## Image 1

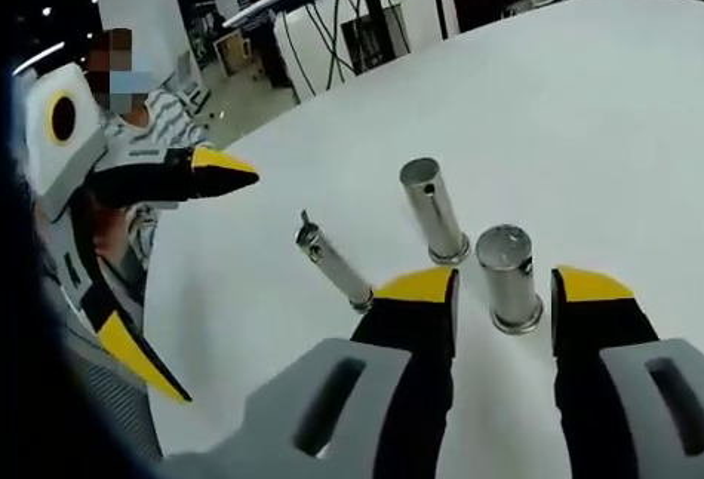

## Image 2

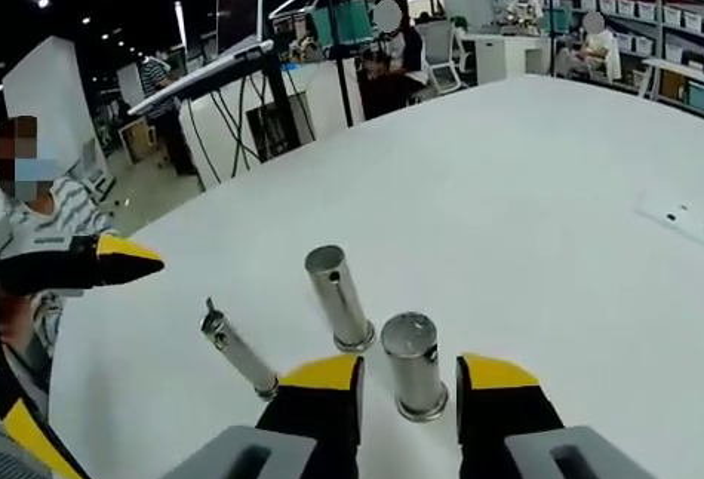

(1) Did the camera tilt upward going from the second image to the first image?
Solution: no
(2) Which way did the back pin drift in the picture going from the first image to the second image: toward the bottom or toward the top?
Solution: toward the bottom
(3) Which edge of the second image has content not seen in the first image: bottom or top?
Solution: top
